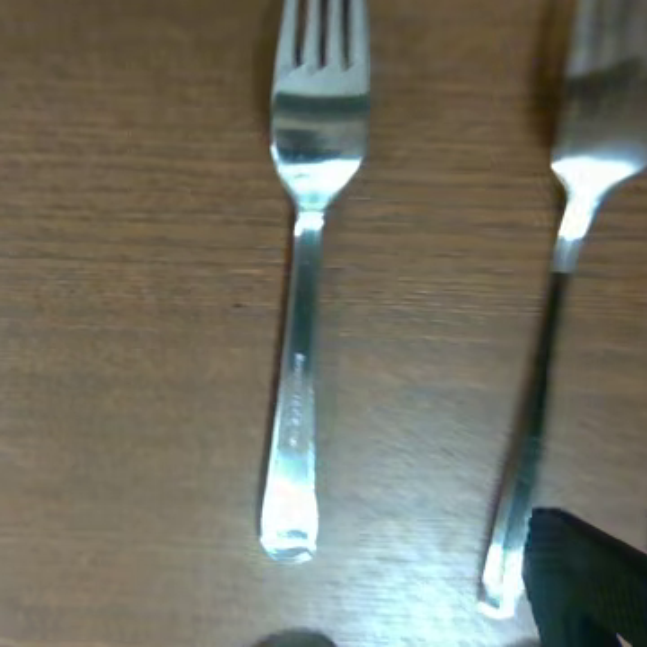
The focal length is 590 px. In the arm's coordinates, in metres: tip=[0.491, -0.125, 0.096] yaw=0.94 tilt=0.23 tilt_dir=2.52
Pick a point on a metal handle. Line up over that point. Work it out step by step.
Metal handle: at (290, 522)
Spot straight below the gripper: (241, 369)
Gap right in the picture ~ 0.017 m
Gap up in the picture ~ -0.054 m
Picture right, in the arm's axes = (cos(yaw), sin(yaw)) = (cos(0.94), sin(0.94)) = (0.590, 0.808)
Picture up, in the arm's axes = (-sin(yaw), cos(yaw)) = (-0.808, 0.590)
Move = gap right * picture right + gap up * picture up = 0.017 * (0.590, 0.808) + (-0.054) * (-0.808, 0.590) = (0.054, -0.018) m
Target = tip + move = (0.491, -0.125) + (0.054, -0.018) = (0.545, -0.143) m
Length of the move = sqrt(0.054**2 + (-0.018)**2) = 0.057 m
Lined up to begin with (within 0.02 m)? 0.057 >= 0.02, so no
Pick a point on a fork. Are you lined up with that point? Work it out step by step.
Fork: at (319, 74)
Spot straight below the gripper: (241, 369)
Gap right in the picture ~ 0.021 m
Gap up in the picture ~ 0.090 m
Picture right, in the arm's axes = (cos(yaw), sin(yaw)) = (cos(0.94), sin(0.94)) = (0.590, 0.808)
Picture up, in the arm's axes = (-sin(yaw), cos(yaw)) = (-0.808, 0.590)
Move = gap right * picture right + gap up * picture up = 0.021 * (0.590, 0.808) + 0.090 * (-0.808, 0.590) = (-0.060, 0.070) m
Target = tip + move = (0.491, -0.125) + (-0.060, 0.070) = (0.431, -0.055) m
Length of the move = sqrt((-0.060)**2 + 0.070**2) = 0.092 m
Lined up (within 0.02 m)? 0.092 >= 0.02, so no
